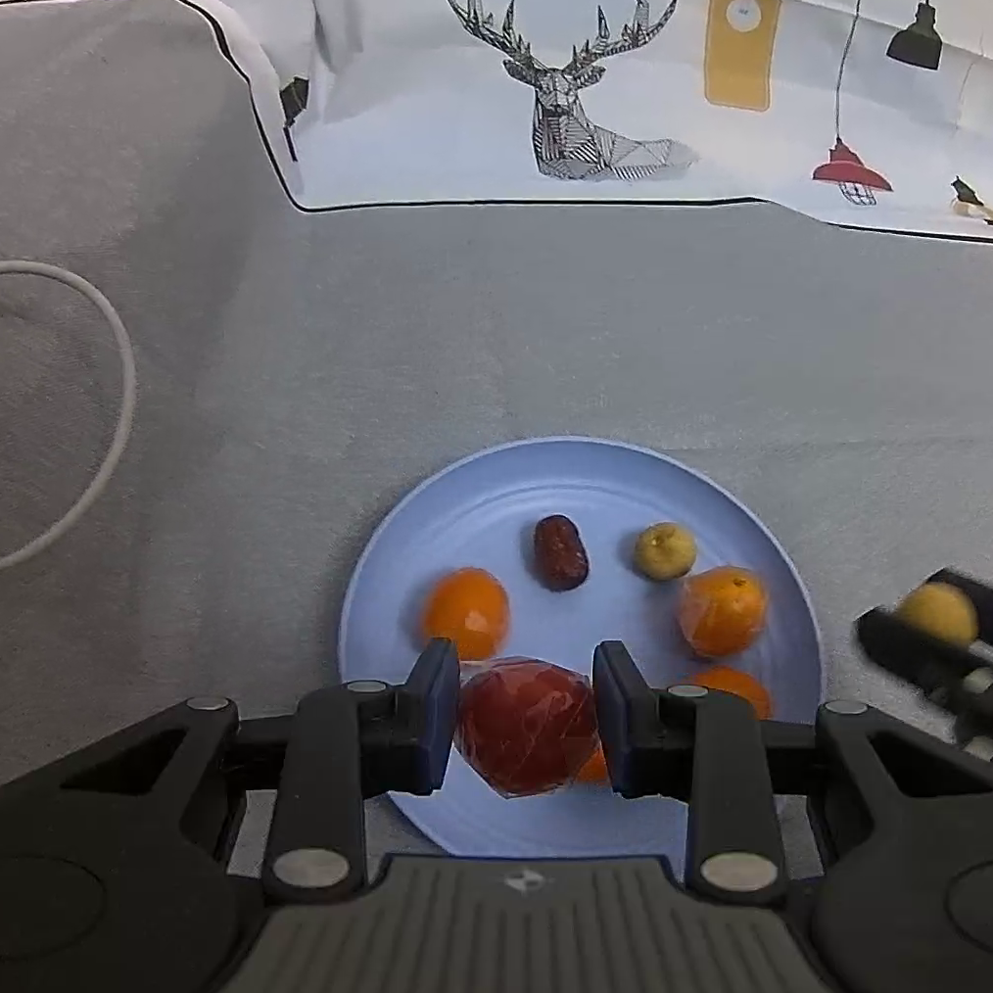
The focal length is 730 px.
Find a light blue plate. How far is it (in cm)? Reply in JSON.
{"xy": [452, 822], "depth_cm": 24.8}
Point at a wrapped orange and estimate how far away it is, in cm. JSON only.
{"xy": [722, 611], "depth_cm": 28.3}
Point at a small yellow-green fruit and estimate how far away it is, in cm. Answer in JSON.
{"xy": [663, 552], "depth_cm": 31.2}
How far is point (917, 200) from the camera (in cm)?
54.7
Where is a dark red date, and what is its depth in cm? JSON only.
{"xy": [559, 552], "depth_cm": 30.9}
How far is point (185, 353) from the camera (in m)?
0.296
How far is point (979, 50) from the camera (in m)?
0.490
